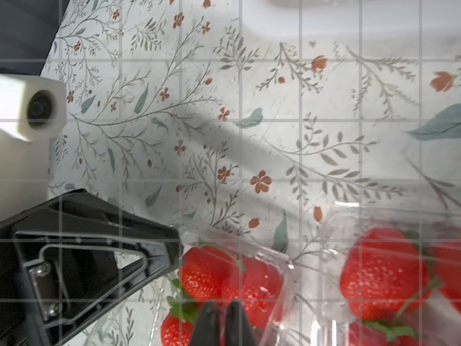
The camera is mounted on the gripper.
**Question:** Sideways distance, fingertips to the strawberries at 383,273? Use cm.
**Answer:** Right by 7.5 centimetres.

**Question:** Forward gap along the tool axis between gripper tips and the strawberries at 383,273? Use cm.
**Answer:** 4.3 centimetres.

